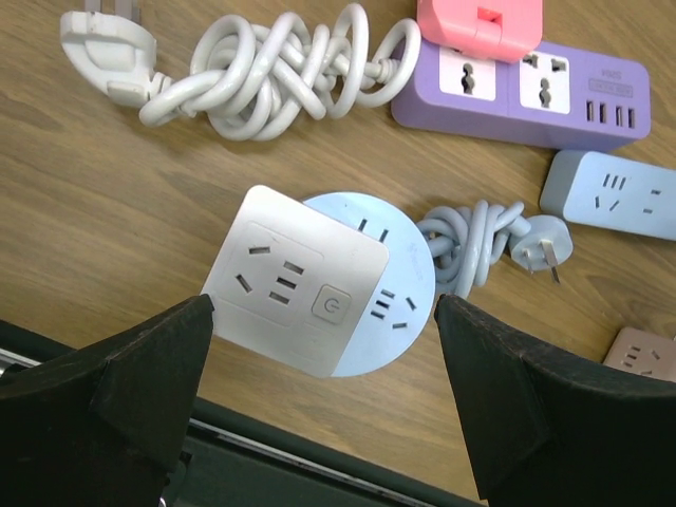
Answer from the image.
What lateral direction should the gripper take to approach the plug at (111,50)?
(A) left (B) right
A
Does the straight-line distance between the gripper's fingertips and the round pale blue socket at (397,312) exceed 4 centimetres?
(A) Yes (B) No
A
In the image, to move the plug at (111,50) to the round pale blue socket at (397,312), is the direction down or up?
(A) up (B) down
B
